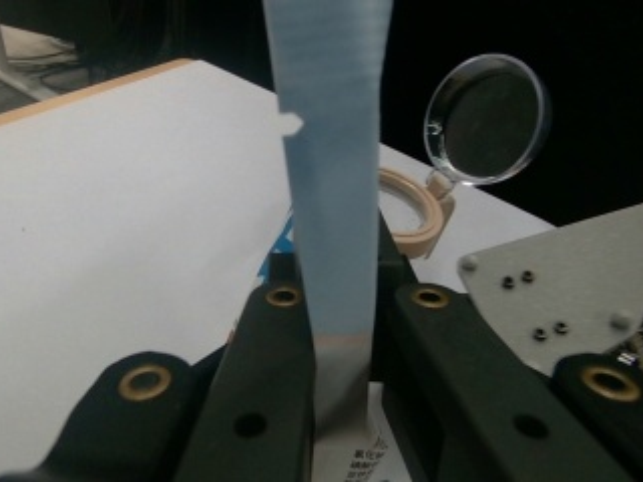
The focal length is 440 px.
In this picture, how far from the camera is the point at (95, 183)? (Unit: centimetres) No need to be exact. Roughly 37 cm
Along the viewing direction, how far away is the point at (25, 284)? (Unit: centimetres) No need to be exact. Roughly 28 cm
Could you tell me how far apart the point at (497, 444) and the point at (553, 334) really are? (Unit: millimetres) Roughly 121 mm
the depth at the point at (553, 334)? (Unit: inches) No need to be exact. Roughly 6 in
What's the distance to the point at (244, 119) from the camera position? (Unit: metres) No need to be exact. Roughly 0.51 m
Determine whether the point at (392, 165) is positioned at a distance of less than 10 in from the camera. No
